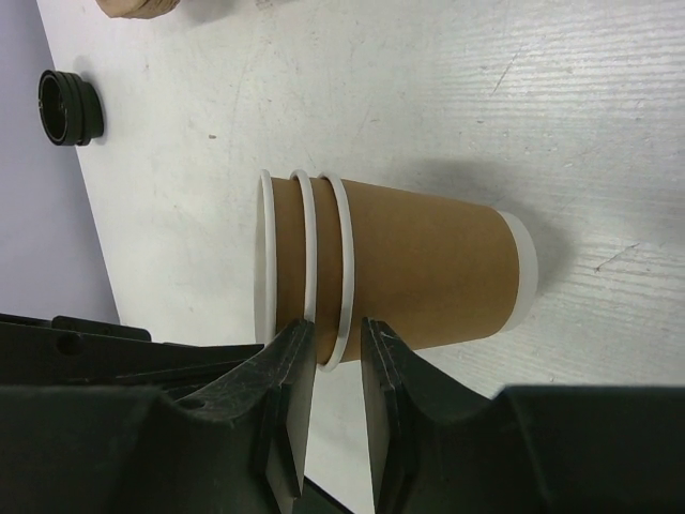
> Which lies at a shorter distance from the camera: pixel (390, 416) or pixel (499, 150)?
Pixel (390, 416).
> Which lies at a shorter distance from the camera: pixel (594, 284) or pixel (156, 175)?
Pixel (594, 284).
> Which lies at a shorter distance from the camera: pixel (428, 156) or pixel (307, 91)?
Pixel (428, 156).
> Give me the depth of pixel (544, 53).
Around 18.6 cm.
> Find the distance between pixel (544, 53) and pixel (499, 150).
Around 4.7 cm.
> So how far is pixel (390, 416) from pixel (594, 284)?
Around 16.3 cm.
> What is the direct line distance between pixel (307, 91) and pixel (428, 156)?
Around 10.4 cm.
